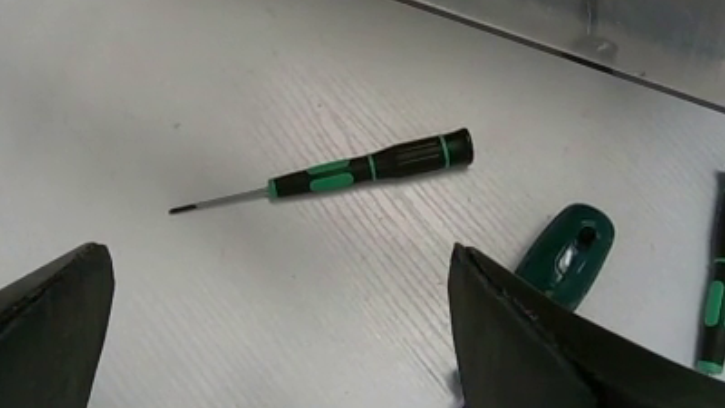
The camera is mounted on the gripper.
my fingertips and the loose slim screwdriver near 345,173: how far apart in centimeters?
About 18.9 centimetres.

